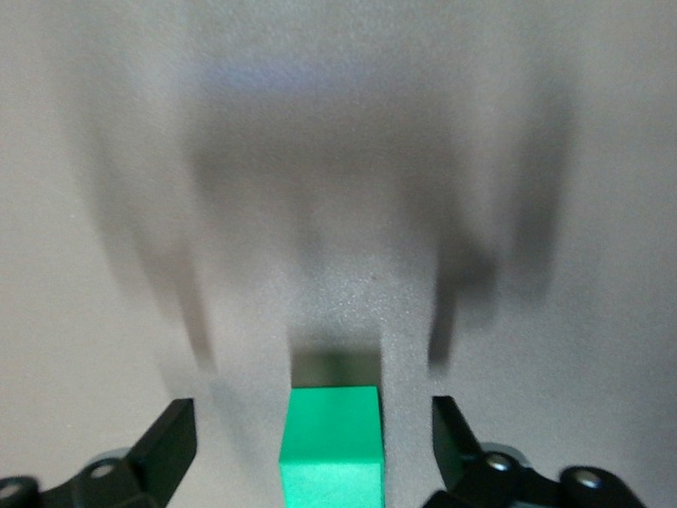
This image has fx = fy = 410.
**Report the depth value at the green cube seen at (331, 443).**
Around 13.7cm.

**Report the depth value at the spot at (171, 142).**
Around 12.8cm.

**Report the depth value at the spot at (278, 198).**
Around 13.4cm.

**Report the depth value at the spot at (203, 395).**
Around 17.2cm.

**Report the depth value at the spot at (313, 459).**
Around 13.0cm.

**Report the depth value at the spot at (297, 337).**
Around 15.8cm.

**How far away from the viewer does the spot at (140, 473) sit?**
It's about 11.2cm away.

